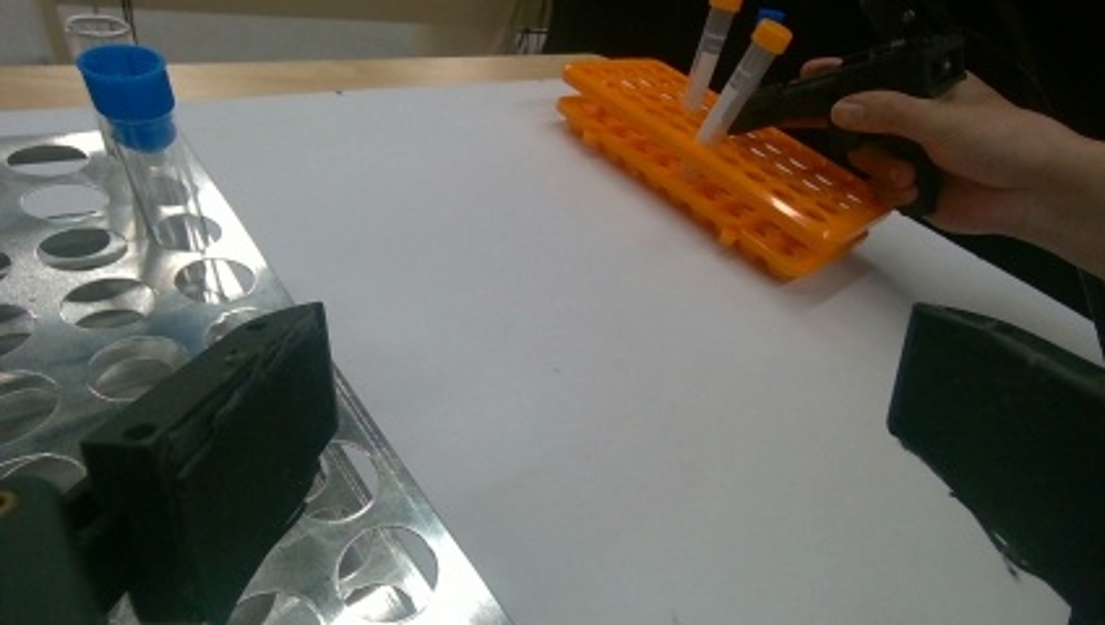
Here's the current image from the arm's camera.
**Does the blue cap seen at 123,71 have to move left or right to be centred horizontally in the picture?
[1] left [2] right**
[2] right

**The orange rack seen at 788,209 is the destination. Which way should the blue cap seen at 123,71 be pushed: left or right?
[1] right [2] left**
[1] right

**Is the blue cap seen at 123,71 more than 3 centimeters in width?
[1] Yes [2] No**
[2] No

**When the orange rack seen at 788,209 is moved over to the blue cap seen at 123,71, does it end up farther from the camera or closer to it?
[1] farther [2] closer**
[2] closer

